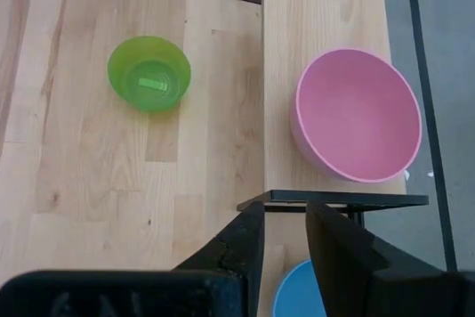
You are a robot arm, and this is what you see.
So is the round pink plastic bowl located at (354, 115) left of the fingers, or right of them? right
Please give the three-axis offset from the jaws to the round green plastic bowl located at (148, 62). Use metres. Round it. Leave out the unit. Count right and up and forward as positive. [-0.18, +0.04, +0.40]
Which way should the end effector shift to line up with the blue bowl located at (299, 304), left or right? right
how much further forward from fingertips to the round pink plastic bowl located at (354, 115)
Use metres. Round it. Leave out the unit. 0.26
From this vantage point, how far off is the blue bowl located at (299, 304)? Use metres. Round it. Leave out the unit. 0.44
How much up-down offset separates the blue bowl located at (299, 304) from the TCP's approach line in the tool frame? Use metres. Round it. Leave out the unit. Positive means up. -0.30
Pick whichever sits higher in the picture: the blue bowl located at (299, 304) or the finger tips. the finger tips
